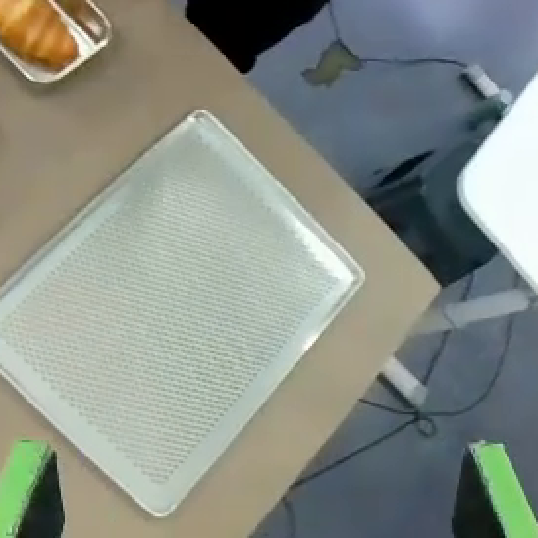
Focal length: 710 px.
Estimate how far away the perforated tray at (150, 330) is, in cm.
87.5
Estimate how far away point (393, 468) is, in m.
1.834
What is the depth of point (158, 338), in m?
0.813
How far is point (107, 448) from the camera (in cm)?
76.3
